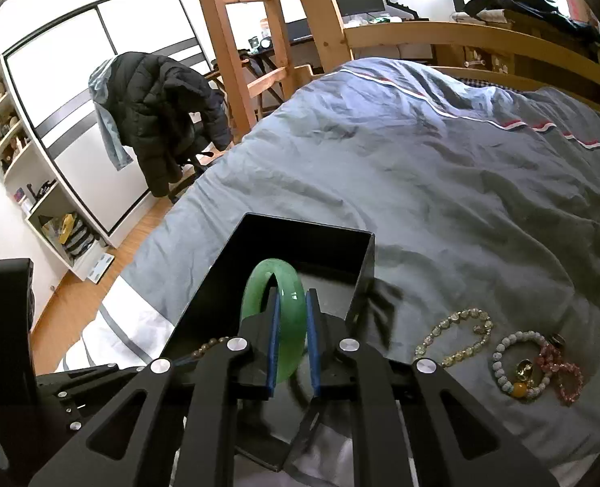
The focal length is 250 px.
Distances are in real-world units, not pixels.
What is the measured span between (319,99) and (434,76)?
0.263m

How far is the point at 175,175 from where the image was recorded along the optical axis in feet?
4.176

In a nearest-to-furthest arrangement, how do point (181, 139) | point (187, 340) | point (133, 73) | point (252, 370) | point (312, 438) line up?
point (252, 370)
point (312, 438)
point (187, 340)
point (133, 73)
point (181, 139)

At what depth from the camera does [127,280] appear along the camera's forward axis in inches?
9.60

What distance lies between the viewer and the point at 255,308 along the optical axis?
0.157m

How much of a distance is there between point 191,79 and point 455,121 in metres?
1.060

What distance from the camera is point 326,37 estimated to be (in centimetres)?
54.6

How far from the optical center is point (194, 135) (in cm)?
119.2

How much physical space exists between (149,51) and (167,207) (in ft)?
4.823

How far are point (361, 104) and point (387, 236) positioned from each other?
25.1 centimetres

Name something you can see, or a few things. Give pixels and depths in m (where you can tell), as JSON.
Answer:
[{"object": "white beaded bracelet", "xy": [496, 364]}, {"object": "green jade bangle", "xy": [284, 315]}, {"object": "pink beaded bracelet", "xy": [565, 375]}, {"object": "dark coat", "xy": [160, 109], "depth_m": 0.931}, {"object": "grey duvet", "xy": [456, 177], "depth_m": 0.250}, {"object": "pale yellow beaded bracelet", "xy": [454, 339]}]

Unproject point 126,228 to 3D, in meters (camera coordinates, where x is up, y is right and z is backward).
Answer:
(0.104, -1.348, -1.597)

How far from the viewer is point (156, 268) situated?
0.250 meters

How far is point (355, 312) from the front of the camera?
0.550 feet

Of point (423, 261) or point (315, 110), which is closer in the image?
point (423, 261)

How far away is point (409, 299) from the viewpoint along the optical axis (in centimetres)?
19.9

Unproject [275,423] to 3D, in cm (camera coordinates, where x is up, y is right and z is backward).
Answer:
(-14.7, -1.9, -16.4)

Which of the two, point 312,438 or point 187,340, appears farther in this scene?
point 187,340
